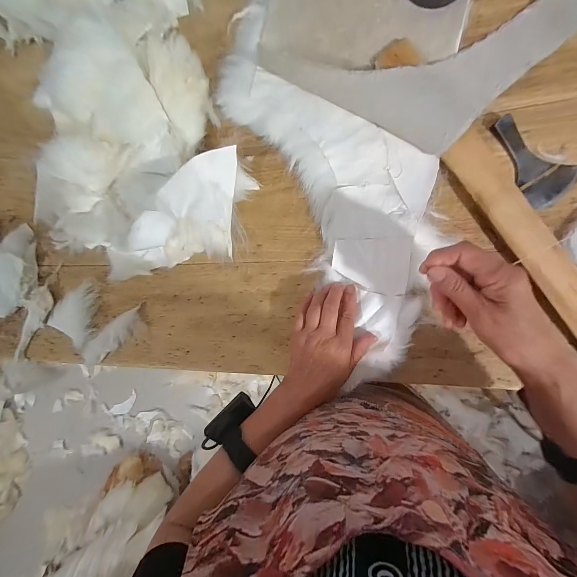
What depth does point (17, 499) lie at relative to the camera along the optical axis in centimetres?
138.8

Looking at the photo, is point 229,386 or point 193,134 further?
point 229,386

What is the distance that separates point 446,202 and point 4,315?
0.695 metres

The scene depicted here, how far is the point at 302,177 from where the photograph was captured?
39.6cm

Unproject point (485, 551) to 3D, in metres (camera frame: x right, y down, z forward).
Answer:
(0.132, 0.176, 0.187)

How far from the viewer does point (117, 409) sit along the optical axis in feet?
4.532

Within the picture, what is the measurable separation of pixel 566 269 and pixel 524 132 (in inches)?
7.41

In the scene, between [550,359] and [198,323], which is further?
[198,323]

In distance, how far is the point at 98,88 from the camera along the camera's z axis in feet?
1.198

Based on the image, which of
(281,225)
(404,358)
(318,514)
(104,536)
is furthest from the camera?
(104,536)

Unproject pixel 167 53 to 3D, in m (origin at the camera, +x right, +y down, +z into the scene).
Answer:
(-0.156, -0.303, 0.361)

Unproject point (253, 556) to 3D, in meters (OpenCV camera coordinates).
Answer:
(-0.025, 0.191, 0.200)

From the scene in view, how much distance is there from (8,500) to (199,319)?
184.3cm

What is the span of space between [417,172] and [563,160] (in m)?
0.186

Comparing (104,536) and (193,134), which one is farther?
(104,536)

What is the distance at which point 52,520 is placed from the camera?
4.620ft

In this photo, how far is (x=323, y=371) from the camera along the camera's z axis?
1.128ft

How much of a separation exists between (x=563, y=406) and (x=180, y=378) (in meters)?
1.304

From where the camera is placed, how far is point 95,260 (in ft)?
1.482

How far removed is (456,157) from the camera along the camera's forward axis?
35.8cm

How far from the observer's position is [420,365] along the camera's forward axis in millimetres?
378

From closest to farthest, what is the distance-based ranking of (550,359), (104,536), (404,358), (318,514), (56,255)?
(318,514) < (550,359) < (404,358) < (56,255) < (104,536)

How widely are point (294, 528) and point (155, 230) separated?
31.4cm
